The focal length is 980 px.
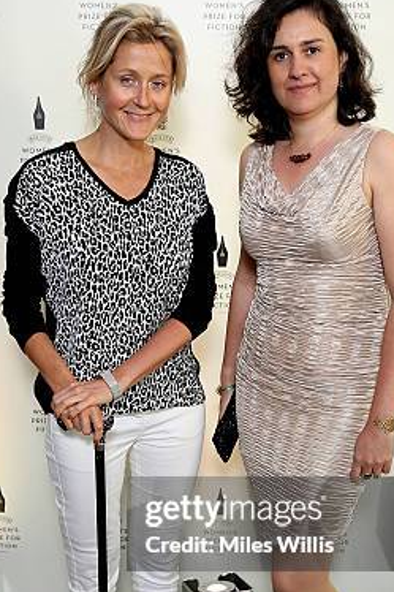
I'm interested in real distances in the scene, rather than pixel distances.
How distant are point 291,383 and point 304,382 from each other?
28 millimetres

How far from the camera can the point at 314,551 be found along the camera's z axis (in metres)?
1.91

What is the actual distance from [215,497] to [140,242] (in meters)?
1.02

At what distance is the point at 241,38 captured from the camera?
6.34ft

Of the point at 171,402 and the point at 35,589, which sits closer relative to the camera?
the point at 171,402

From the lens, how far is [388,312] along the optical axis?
1813mm

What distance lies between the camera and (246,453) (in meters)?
1.97

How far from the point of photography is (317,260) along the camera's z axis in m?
1.80

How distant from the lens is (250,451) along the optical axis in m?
1.95

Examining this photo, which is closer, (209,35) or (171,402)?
(171,402)

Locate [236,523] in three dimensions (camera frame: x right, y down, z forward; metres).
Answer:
(0.11, 0.63, 2.68)

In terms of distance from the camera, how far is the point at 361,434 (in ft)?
6.00

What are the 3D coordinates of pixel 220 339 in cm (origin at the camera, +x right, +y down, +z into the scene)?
(6, 11, 254)

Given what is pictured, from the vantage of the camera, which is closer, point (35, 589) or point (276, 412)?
point (276, 412)

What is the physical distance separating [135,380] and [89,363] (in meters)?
0.10

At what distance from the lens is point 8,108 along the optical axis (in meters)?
2.42

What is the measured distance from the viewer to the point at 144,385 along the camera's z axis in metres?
1.90

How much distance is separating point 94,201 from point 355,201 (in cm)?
48

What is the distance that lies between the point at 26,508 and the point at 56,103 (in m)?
1.07

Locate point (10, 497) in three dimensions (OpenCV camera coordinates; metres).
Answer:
(-0.51, 0.55, 2.62)

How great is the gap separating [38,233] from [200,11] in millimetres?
824
